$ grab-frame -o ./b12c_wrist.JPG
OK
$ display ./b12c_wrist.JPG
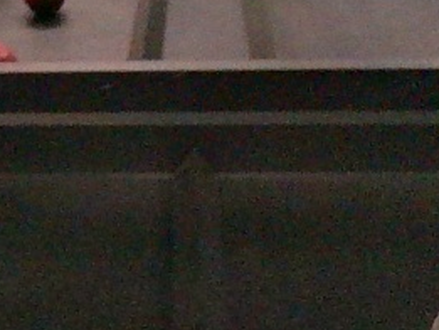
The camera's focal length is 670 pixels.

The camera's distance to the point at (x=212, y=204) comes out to 69.7 cm.
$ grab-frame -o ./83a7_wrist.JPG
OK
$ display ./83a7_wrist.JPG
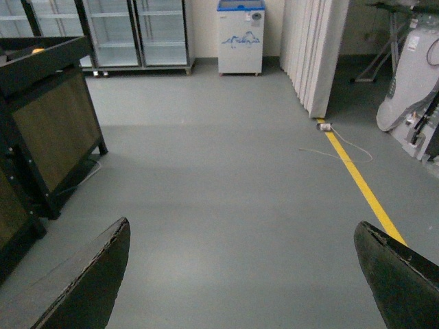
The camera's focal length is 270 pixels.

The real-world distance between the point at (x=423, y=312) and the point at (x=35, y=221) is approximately 134.1 cm.
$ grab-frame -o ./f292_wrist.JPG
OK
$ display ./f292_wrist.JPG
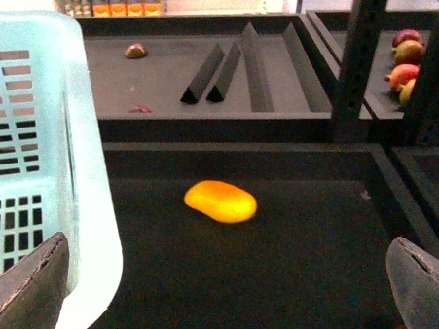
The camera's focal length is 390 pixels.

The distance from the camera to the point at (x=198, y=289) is 53.6 cm.
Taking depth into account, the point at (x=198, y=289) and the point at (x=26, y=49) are 37.2 cm apart.
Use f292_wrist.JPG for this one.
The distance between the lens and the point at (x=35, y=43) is 32.8 cm.
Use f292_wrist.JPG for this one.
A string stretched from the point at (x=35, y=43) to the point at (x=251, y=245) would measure 42.6 cm.
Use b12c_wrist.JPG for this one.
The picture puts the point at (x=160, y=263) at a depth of 62.0 cm.
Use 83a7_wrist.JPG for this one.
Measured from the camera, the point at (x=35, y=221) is 111.9 cm away.
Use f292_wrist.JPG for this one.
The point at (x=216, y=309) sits 52.0 cm from the camera.
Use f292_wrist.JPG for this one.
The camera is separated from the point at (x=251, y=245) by 61.6 cm.
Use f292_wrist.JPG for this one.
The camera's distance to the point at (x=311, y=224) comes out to 66.4 cm.
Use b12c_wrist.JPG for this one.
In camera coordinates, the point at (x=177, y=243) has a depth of 64.7 cm.
